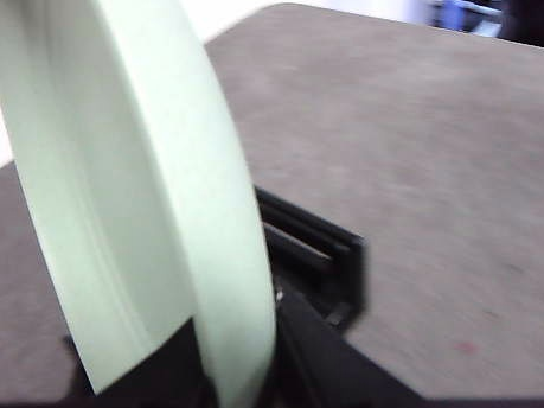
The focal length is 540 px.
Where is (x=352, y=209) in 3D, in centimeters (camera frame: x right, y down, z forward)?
(7.7, 0.5, 51.9)

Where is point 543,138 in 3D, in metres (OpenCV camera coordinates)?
(0.281, -0.069, 0.568)

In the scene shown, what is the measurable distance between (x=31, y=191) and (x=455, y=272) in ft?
1.14

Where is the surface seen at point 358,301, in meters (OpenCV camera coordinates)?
(0.067, 0.075, 0.420)

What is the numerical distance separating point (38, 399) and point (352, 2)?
988mm

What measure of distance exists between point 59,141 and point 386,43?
0.65 metres

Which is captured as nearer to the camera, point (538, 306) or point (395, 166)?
point (538, 306)

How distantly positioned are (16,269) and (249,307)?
478 mm

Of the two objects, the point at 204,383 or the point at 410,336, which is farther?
the point at 410,336

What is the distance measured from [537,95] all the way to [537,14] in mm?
799

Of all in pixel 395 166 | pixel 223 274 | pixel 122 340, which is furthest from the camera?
pixel 395 166

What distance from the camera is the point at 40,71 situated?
18.3 centimetres

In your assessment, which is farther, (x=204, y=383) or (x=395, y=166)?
(x=395, y=166)

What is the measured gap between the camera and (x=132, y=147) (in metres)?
0.16

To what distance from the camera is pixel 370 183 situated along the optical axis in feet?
1.79

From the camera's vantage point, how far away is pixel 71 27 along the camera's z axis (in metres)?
0.15

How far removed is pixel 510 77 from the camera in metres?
0.66

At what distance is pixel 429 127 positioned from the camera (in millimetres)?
603

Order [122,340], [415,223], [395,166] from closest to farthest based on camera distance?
[122,340], [415,223], [395,166]

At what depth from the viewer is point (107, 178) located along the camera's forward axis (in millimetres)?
181

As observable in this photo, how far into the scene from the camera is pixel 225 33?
845 millimetres

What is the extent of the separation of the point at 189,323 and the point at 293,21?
0.81 m

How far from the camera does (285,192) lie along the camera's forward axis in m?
0.55
